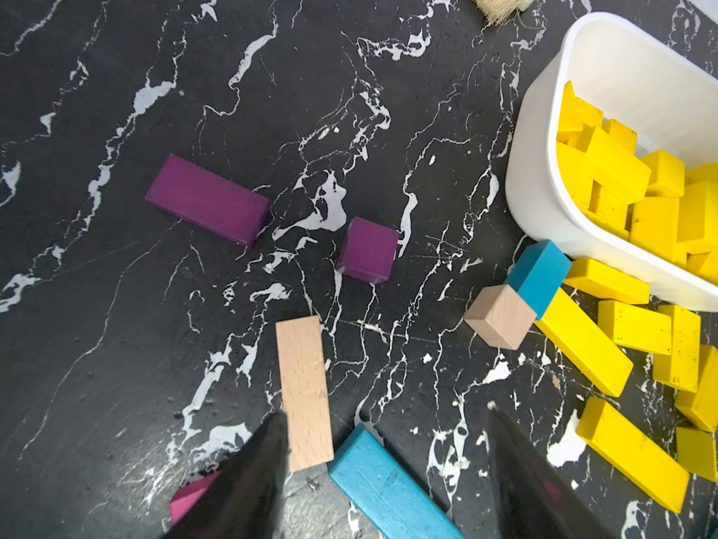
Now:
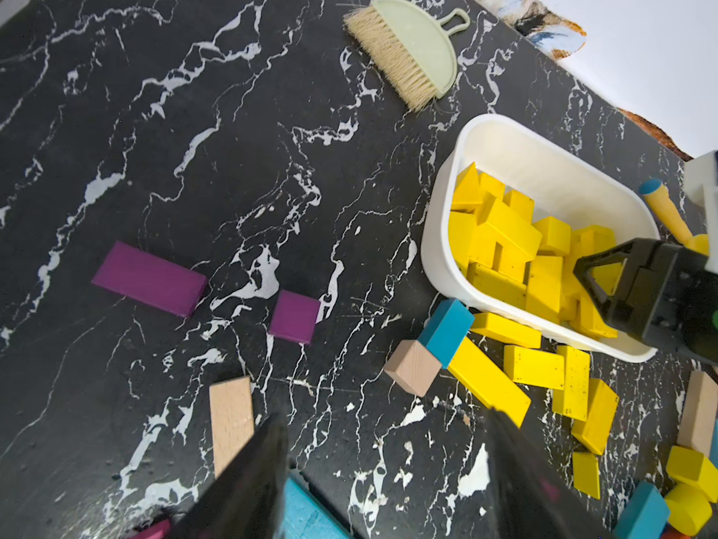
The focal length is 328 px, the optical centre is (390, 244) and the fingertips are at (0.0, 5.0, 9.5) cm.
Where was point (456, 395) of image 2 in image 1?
[544, 354]
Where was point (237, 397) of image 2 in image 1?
[306, 337]
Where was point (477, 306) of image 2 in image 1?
[575, 251]
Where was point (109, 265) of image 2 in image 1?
[164, 180]
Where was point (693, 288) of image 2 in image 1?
out of view
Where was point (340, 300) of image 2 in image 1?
[414, 238]
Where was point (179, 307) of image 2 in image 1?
[239, 234]
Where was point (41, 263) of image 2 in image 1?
[90, 177]
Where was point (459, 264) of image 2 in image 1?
[568, 191]
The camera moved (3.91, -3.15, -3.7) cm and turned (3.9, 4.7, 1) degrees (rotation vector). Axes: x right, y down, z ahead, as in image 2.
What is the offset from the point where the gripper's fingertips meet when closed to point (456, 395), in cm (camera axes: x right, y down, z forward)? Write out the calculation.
Same point in image 1: (544, 354)
Lens distortion: small
With the camera's turn undone = (544, 354) rotated by (-3.9, -4.7, -1) degrees = (518, 373)
Disparity in x = 518 - 456 = 62 px
Pixels from centre = 518 - 390 = 128 px
Depth = (focal length * move right - pixels from centre * move ahead) / disparity = (328 * 3.91 - 128 * (-3.7)) / 62 = (1282.48 - (-473.6)) / 62 = 1756.08 / 62 = 28.3 cm
Right of the camera ~ 5.7 cm
Down from the camera ~ 12.2 cm
Offset = (right, down, depth) - fingertips = (5.7, 12.2, 28.3) - (0.0, 5.0, 9.5) = (5.7, 7.2, 18.8) cm
Between the fingers? no
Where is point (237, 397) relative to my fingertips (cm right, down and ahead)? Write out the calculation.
Same point in image 1: (306, 337)
Lens distortion: small
With the camera's turn undone = (306, 337) rotated by (-3.9, -4.7, -1) degrees = (276, 366)
Disparity in x = 276 - 237 = 39 px
Pixels from centre = 276 - 390 = -114 px
Depth = (focal length * move right - pixels from centre * move ahead) / disparity = (328 * 3.91 - (-114) * (-3.7)) / 39 = (1282.48 - 421.8) / 39 = 860.68 / 39 = 22.1 cm
Right of the camera ~ -10.2 cm
Down from the camera ~ 9.6 cm
Offset = (right, down, depth) - fingertips = (-10.2, 9.6, 22.1) - (0.0, 5.0, 9.5) = (-10.2, 4.6, 12.6) cm
Between the fingers? no
